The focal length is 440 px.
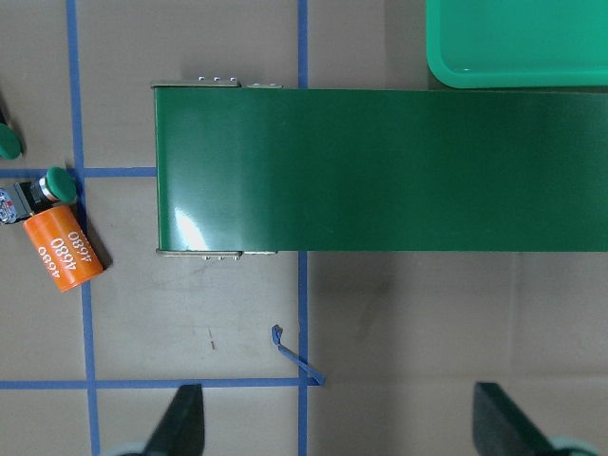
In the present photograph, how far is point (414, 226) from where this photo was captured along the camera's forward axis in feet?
1.352

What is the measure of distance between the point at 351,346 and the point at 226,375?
146mm

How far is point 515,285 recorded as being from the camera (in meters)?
0.498

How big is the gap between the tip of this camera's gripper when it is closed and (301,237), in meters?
0.255

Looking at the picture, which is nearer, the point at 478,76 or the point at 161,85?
the point at 161,85

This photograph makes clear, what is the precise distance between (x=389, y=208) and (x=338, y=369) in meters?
0.206

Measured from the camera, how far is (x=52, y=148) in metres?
0.467

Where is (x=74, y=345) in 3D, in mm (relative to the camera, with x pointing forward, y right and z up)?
(491, -261, -132)

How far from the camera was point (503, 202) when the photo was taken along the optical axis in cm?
41.3

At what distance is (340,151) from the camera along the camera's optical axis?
0.404 metres

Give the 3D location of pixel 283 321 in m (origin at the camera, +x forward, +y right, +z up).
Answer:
(0.494, -0.028, -0.106)

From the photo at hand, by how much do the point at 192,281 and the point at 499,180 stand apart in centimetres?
33.3

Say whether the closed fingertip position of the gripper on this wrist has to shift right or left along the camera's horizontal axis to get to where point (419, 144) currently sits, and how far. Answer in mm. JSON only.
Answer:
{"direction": "right", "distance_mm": 91}

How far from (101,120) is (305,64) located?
0.736ft

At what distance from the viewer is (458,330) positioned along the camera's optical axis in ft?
1.647

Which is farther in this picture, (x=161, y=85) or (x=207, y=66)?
(x=207, y=66)

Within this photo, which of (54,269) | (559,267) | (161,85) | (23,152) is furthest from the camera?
(559,267)

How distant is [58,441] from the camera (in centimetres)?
50.3

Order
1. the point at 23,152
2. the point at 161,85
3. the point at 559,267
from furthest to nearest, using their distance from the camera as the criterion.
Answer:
the point at 559,267 > the point at 23,152 > the point at 161,85

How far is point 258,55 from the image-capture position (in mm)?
463

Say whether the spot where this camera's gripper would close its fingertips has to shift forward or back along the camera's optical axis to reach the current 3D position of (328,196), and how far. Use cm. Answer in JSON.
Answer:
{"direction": "forward", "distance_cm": 24.7}

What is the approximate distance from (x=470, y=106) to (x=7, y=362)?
561 millimetres

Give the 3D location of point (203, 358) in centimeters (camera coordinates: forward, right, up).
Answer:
(49.6, -11.8, -14.8)

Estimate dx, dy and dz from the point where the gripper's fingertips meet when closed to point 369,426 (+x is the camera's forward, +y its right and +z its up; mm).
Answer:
(351, 59, -173)

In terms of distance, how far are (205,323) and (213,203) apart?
0.158 metres

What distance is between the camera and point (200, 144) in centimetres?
40.1

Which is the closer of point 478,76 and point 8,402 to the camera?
point 478,76
